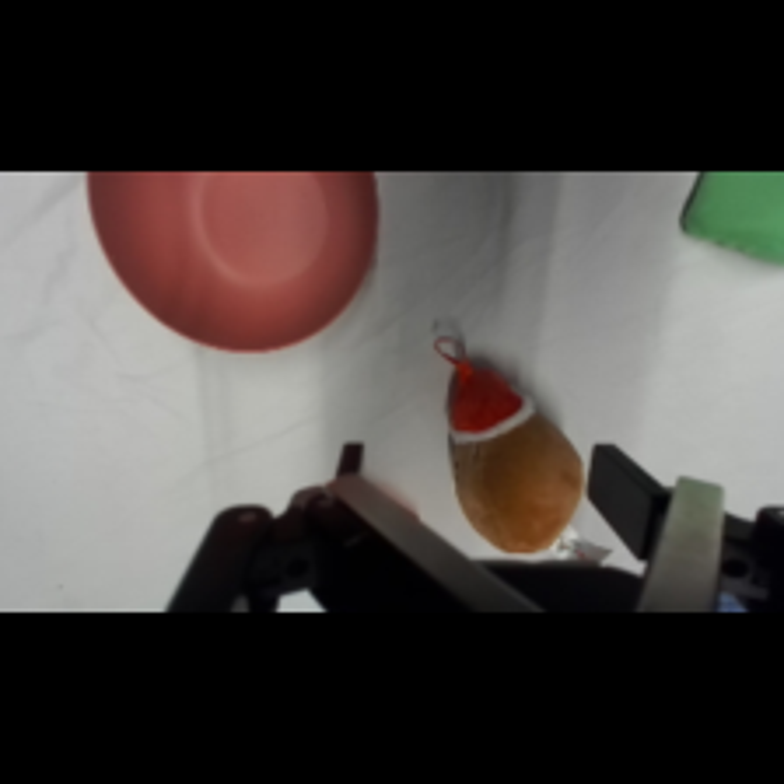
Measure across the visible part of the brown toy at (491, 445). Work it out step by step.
Physical size ≈ 8.1 cm
Edges: (455, 482), (534, 403)
Size in the image = √((534 − 455)² + (482 − 403)²) = 112 px
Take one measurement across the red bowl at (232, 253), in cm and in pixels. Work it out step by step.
Physical size ≈ 16.5 cm
Edges: (110, 260), (369, 260)
Size in the image = 369 − 110 = 259 px
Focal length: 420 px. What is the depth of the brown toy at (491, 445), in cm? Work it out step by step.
Distance = focal length × physical size ÷ size in the image = 420 × 8.1 ÷ 112 = 30.4 cm
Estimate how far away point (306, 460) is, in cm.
36.9
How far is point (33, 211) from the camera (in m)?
0.31
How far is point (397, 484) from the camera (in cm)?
37.5
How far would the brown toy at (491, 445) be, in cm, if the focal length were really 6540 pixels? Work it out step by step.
Distance = focal length × physical size ÷ size in the image = 6540 × 8.1 ÷ 112 = 473.0 cm
